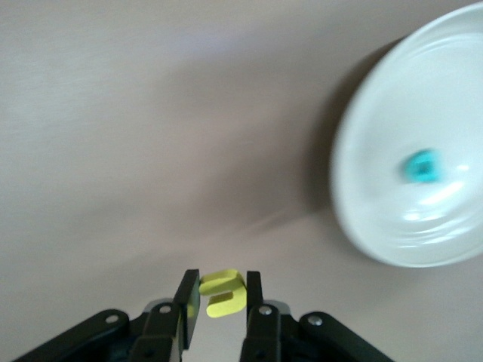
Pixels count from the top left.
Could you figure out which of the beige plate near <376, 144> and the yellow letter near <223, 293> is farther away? the beige plate
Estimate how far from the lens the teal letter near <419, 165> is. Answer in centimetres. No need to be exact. 23 cm
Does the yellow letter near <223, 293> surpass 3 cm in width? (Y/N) N
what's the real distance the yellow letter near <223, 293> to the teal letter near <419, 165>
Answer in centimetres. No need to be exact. 19 cm
